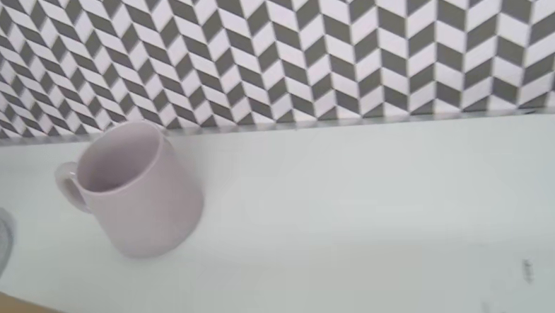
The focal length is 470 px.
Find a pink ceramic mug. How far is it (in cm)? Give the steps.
Pixel: (150, 216)
Endpoints: (96, 140), (175, 246)
Size in pixels = √((175 − 96)² + (246 − 140)²) = 132 px
Physical size ≈ 12.8 cm
Distance = focal length × physical size ÷ size in pixels = 470 × 12.8 ÷ 132 = 45.6 cm
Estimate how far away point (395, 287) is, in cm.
36.6
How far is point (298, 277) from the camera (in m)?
0.396
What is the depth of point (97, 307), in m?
0.435
